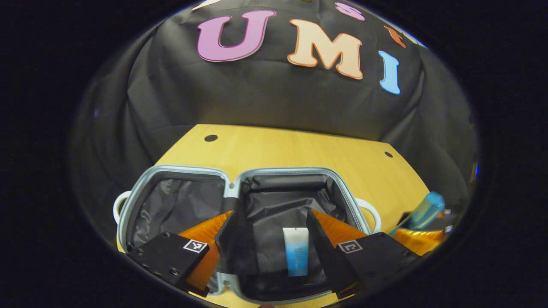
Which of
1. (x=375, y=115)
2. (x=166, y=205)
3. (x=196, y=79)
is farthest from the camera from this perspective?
(x=375, y=115)

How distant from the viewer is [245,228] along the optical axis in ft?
0.710

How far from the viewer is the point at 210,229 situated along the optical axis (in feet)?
0.294

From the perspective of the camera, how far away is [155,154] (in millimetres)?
581

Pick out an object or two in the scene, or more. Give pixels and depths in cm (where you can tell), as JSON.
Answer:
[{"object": "bottle", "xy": [424, 211]}, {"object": "white-and-blue tube", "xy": [296, 252]}, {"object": "suitcase", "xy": [282, 170], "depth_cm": 28.6}]

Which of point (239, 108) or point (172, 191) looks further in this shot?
point (239, 108)

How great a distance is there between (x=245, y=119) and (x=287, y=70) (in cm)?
30.2

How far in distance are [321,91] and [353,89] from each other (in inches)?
6.39

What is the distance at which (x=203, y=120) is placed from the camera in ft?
1.920

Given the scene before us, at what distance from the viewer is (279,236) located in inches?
8.49

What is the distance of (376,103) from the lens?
49.9 centimetres

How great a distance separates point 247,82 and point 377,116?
0.672m

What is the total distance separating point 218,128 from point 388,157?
2.861 ft

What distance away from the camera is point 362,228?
0.571 feet

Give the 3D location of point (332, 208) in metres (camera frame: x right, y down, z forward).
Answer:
(0.133, 0.135, 0.265)

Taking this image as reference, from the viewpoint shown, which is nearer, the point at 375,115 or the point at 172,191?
the point at 172,191

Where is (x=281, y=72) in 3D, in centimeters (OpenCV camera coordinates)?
(3.2, -35.9, 43.2)

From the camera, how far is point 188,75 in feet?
1.315
